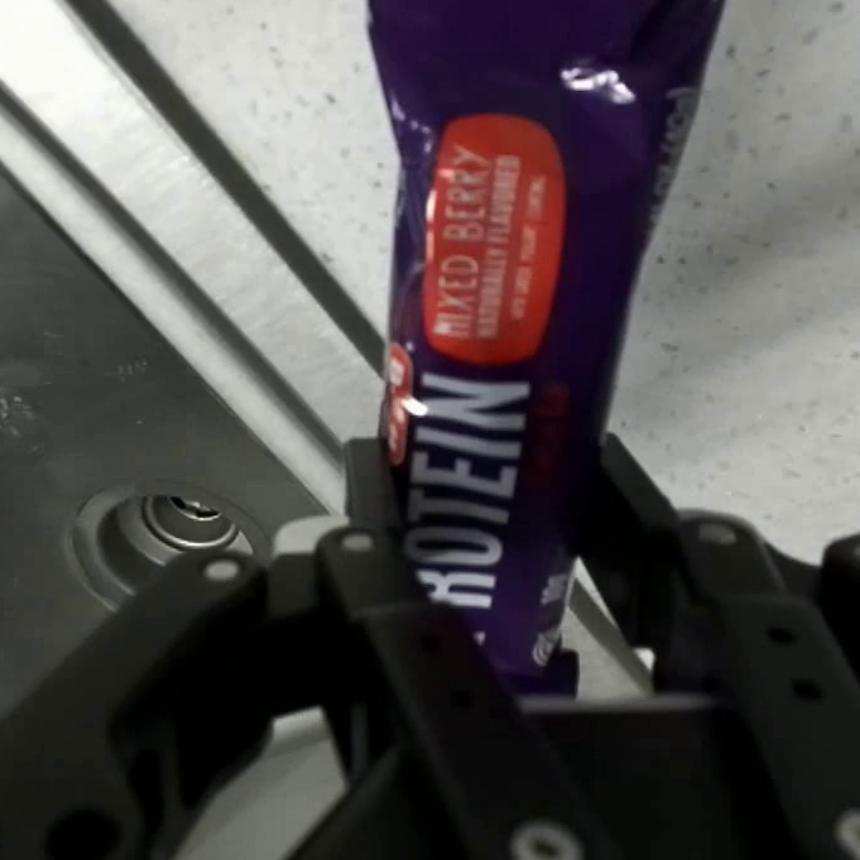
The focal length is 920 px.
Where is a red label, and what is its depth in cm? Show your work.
Location: (494, 214)
Opposite edges: (490, 364), (500, 115)
Size in pixels = √((500 − 490)² + (364 − 115)²) = 249 px
Real size ≈ 3.5 cm
Distance from the camera = focal length × real size / size in pixels = 920 × 3.5 / 249 = 12.9 cm
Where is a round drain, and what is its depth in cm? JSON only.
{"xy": [140, 527], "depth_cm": 51.8}
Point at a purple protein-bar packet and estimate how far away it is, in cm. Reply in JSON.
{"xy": [539, 43], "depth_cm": 11.3}
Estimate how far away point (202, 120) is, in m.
0.209
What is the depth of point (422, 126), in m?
0.120
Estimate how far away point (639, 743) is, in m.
0.090
